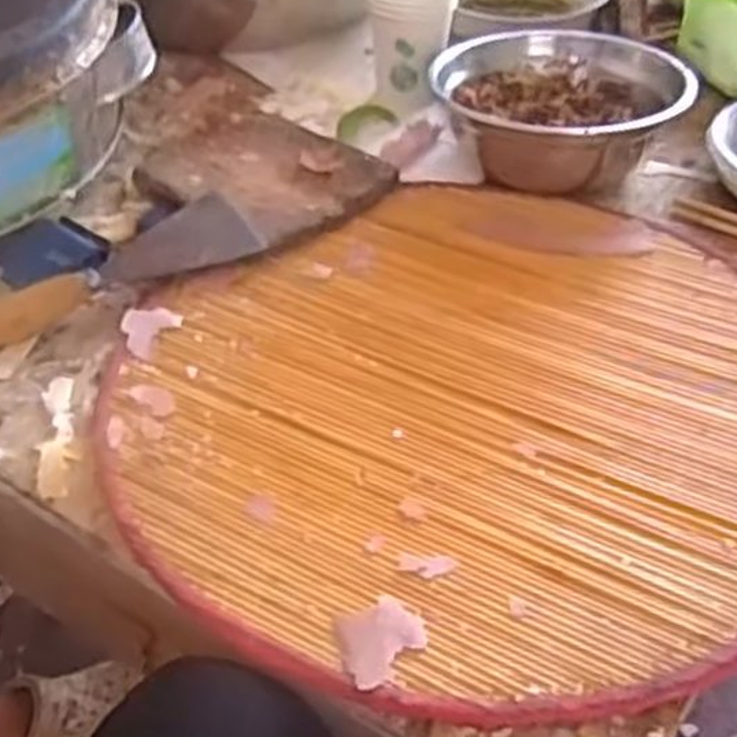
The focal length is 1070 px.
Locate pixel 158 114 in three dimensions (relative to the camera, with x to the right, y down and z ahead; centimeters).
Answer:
(-17.5, -21.0, 90.2)

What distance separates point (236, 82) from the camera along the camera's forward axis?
94.6 centimetres

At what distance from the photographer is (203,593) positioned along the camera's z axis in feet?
1.781

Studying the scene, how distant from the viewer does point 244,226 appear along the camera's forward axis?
2.453 ft

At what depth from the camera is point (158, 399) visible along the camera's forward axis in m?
0.646

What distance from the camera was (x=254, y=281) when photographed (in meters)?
0.733

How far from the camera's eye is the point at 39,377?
2.220 feet

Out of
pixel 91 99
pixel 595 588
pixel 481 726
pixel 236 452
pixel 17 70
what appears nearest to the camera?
pixel 481 726

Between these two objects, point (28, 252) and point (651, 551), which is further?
point (28, 252)

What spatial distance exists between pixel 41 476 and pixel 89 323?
0.138 m

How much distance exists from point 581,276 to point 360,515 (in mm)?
253

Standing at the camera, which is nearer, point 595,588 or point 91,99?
point 595,588

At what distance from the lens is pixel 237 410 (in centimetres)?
64.0

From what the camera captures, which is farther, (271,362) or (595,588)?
(271,362)

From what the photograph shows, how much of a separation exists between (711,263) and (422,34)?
0.300 meters

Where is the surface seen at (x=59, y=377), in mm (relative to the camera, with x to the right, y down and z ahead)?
(-197, 5, 676)

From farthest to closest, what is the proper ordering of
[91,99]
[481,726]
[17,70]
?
[91,99], [17,70], [481,726]

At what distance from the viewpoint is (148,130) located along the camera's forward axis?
34.93 inches

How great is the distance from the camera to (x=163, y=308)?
0.710 metres

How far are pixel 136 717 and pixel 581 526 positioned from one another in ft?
0.830

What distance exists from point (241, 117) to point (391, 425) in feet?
1.198

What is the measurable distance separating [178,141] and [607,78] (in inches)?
13.55

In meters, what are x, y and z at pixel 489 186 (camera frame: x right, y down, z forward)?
(0.090, -0.135, 0.826)
